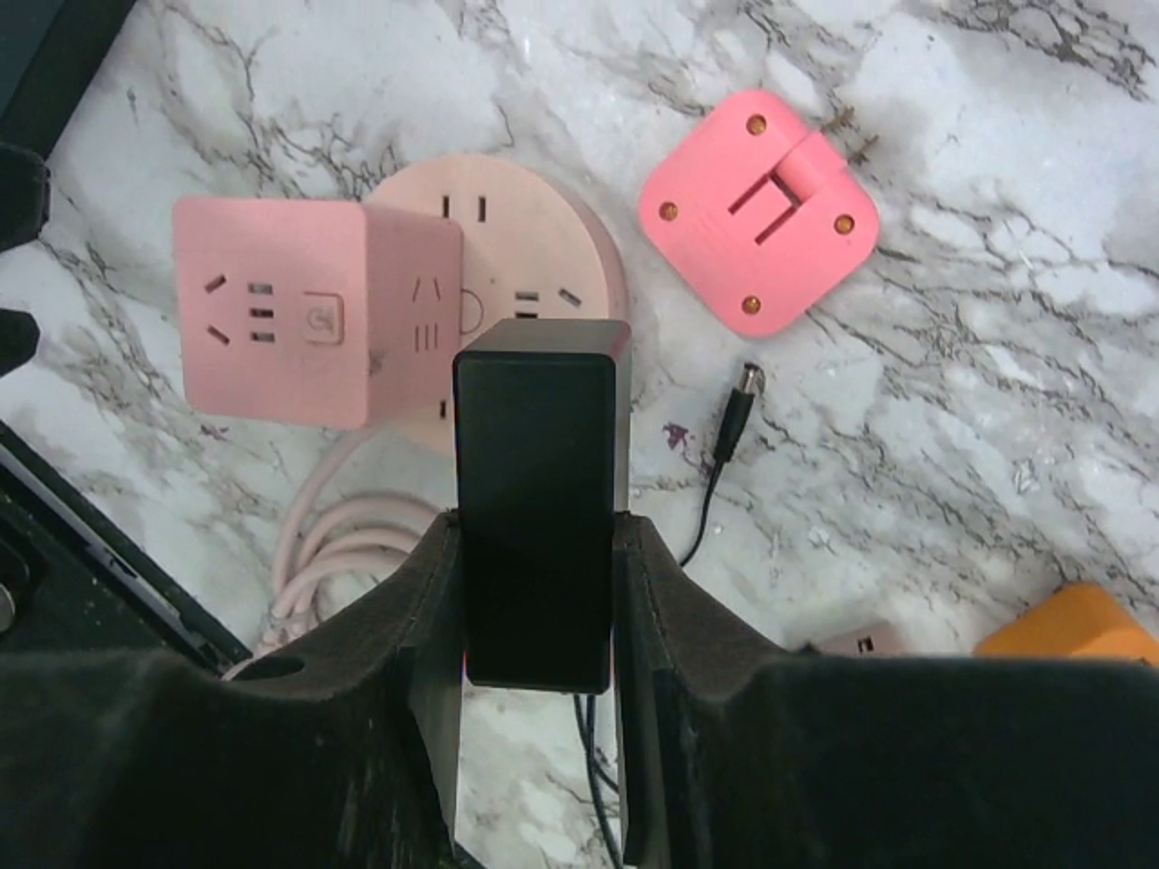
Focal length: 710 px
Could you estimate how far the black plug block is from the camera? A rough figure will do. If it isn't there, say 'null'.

132 millimetres

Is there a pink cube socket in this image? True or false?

true

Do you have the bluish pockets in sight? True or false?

false

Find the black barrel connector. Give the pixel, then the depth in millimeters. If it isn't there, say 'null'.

(739, 413), 243 millimetres

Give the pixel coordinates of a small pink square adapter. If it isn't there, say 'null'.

(757, 214)

